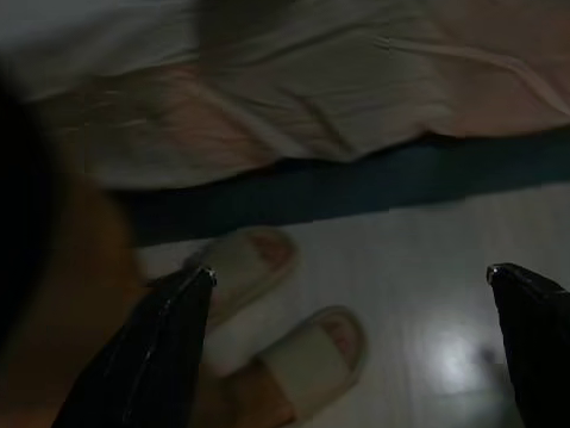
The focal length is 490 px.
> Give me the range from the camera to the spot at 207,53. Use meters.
Approximately 0.359 m.
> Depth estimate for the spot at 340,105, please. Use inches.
Approximately 16.5 in.
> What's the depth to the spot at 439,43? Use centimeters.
Approximately 35.2 cm.
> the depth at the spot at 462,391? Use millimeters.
Approximately 581 mm.
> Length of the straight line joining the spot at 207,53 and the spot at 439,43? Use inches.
Approximately 6.7 in.
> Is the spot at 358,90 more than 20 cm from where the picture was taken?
Yes.
